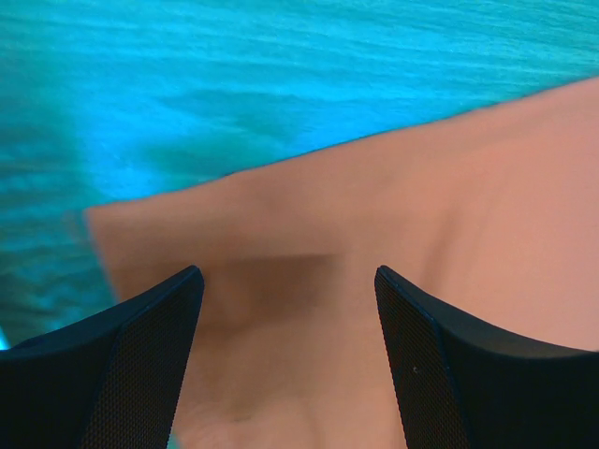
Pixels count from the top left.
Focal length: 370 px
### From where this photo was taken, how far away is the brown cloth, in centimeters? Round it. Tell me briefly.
Relative to the camera, the brown cloth sits at a depth of 19 cm.

